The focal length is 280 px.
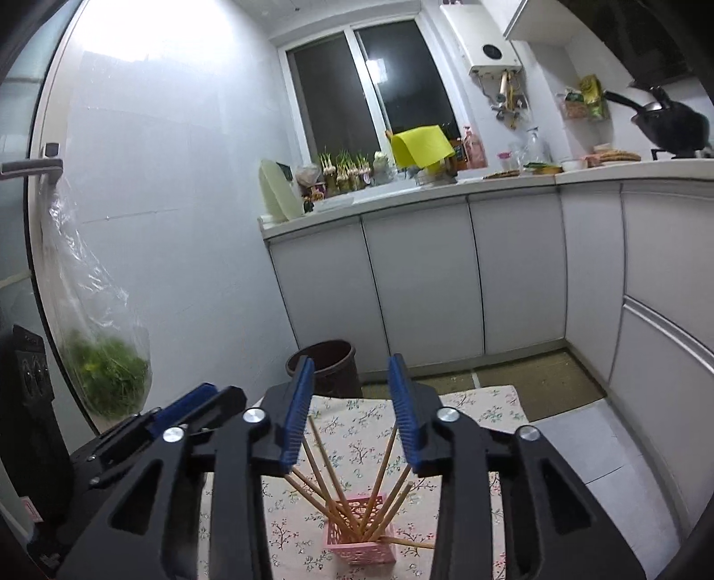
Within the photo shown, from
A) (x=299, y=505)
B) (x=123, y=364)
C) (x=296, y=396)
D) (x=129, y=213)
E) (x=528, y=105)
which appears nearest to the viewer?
(x=296, y=396)

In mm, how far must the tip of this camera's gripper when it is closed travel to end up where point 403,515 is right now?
354

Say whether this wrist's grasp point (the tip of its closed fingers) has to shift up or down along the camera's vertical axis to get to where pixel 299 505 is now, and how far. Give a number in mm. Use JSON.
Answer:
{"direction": "down", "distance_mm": 319}

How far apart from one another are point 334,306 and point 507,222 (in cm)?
75.8

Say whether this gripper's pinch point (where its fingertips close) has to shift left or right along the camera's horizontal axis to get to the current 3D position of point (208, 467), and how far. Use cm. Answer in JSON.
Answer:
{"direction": "left", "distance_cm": 4.5}

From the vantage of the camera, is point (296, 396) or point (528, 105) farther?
point (528, 105)

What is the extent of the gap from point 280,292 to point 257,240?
0.801 ft

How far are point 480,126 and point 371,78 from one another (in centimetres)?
77.3

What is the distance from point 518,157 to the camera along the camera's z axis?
107.4 cm

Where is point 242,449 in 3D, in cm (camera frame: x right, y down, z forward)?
(-3.0, 4.2, 6.2)

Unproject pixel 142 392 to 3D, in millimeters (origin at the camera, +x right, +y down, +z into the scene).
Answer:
(-262, 121, 253)

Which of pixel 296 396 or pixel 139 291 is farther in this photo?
pixel 139 291

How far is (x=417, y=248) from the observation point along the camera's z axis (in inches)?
38.73

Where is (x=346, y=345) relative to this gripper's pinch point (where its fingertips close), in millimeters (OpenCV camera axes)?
(-21, 149, 883)

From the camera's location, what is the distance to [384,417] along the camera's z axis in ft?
1.78

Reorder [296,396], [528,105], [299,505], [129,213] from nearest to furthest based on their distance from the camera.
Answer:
[296,396], [299,505], [129,213], [528,105]

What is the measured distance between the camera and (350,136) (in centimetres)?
151.9

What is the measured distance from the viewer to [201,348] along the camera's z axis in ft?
2.18

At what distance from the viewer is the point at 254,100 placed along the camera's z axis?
1.08m

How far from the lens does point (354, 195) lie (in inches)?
59.86

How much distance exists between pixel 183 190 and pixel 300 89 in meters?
1.40

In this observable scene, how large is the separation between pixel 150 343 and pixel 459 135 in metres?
1.80

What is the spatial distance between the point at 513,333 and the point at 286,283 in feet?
3.23

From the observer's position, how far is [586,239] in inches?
26.94

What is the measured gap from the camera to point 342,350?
3.411ft

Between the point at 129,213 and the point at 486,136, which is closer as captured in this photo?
the point at 129,213

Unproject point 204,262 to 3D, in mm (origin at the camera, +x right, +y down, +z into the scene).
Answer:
(-436, -98, 727)
